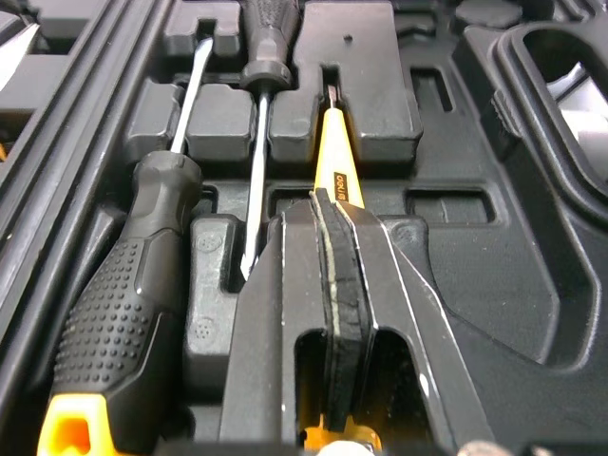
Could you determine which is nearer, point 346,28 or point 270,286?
point 270,286

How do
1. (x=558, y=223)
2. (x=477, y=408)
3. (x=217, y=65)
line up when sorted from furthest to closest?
(x=217, y=65) → (x=558, y=223) → (x=477, y=408)

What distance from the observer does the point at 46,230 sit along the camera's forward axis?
0.096 m

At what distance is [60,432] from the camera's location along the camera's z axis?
66 millimetres

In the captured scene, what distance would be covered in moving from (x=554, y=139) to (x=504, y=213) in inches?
1.05

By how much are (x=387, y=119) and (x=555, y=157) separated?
5.2cm

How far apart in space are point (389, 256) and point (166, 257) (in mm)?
60

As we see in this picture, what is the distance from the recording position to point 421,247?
3.78 inches

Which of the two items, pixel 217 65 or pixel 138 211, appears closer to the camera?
pixel 138 211

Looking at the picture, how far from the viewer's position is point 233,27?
15.5 centimetres

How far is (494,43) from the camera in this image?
14.7 cm

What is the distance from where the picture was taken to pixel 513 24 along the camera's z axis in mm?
174

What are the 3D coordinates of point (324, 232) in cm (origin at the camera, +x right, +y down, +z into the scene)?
(0.4, 0.1, 7.0)

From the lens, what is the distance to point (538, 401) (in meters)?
0.081

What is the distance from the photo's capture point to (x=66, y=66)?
13.4cm

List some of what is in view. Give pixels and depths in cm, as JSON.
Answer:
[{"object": "thin yellow screwdriver", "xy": [336, 158], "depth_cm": 11.7}]

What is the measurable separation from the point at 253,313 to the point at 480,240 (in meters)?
0.083

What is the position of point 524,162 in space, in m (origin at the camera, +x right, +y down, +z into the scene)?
(0.071, -0.021, 0.119)
